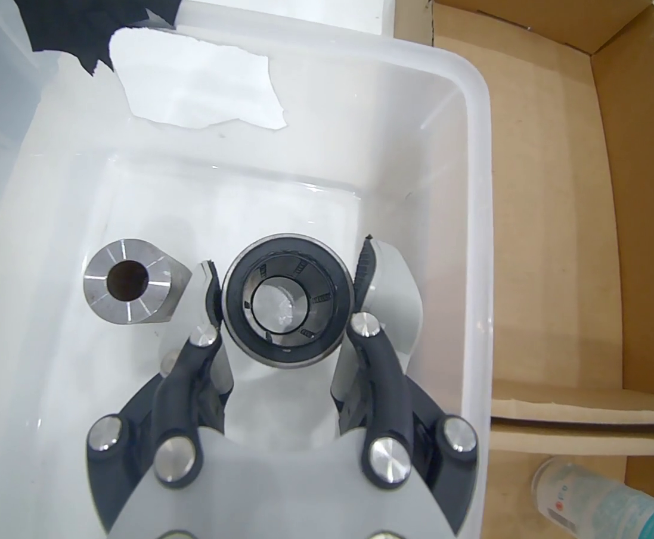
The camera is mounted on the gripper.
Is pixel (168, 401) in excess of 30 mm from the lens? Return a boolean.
true

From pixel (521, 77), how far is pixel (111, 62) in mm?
Looks like 302 mm.

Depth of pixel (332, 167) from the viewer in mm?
About 176 mm.

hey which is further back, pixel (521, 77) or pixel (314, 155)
I think pixel (521, 77).

